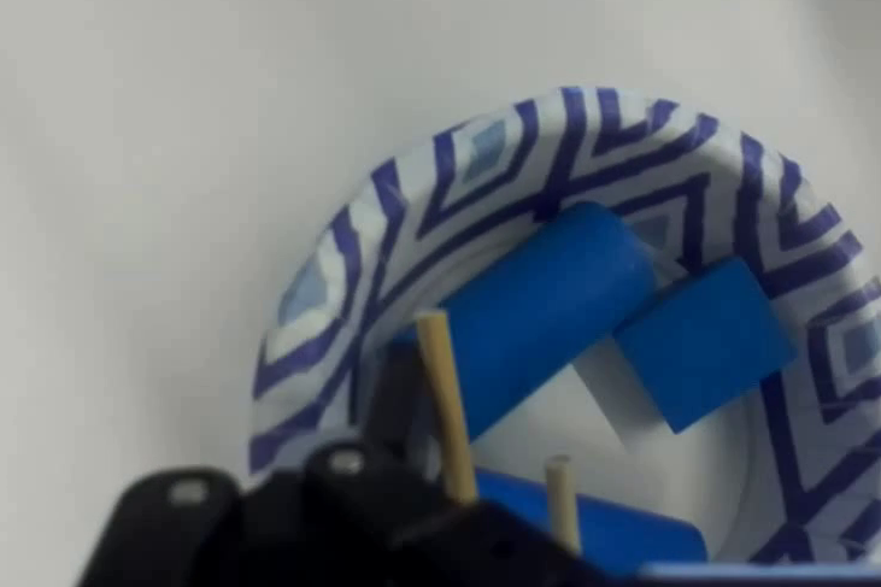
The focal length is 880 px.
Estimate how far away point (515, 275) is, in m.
0.205
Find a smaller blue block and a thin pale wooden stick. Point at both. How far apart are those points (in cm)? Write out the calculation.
Smaller blue block: pixel (706, 345), depth ~ 21.7 cm
Thin pale wooden stick: pixel (433, 327), depth ~ 16.1 cm
Gap in the image plane ~ 6.4 cm
Depth gap = 21.7 - 16.1 = 5.6 cm
Straight-line distance = sqrt(gap in the image plane**2 + depth gap**2) = sqrt(6.4**2 + 5.6**2) = 8.5 cm
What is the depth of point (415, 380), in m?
0.140
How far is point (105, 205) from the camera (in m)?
0.199
